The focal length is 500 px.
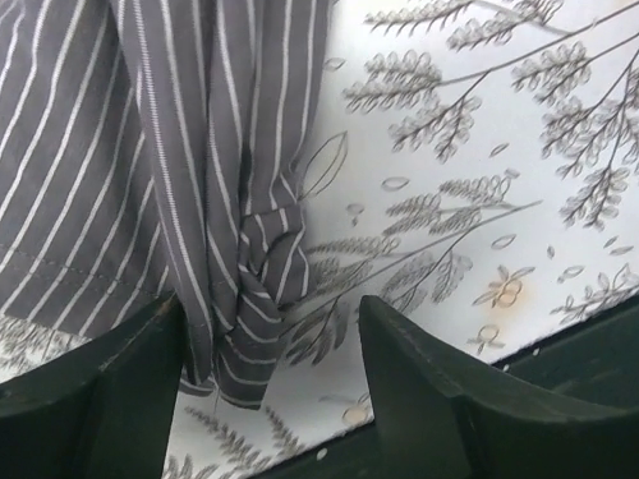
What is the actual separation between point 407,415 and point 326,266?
62 mm

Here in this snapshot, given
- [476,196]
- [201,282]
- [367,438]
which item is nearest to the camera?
[201,282]

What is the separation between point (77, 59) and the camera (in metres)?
0.112

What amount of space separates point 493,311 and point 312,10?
10.2 centimetres

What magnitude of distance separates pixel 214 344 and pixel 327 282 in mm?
40

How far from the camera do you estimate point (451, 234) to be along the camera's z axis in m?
0.150

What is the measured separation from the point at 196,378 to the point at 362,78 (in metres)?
0.096

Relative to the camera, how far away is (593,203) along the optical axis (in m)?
0.148

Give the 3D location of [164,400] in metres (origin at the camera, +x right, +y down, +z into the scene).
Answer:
(-0.038, 0.039, 0.118)

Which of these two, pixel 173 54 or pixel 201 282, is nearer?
pixel 173 54

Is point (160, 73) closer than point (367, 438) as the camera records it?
Yes

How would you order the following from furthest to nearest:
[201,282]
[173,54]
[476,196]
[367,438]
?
[367,438] > [476,196] > [201,282] > [173,54]

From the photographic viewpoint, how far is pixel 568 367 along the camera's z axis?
16.7 centimetres

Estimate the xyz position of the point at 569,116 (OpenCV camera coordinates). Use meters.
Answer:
(0.066, -0.033, 0.139)

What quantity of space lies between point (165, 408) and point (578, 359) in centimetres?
12.9

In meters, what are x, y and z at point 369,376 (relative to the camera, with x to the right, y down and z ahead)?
(0.013, 0.037, 0.136)

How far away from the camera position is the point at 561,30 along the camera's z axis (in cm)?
13.2

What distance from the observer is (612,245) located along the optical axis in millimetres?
152

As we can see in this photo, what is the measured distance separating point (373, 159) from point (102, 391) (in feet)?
0.309

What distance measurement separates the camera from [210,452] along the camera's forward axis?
0.582ft

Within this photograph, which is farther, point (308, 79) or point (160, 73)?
point (308, 79)

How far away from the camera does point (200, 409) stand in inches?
6.73

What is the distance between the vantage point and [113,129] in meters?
0.121
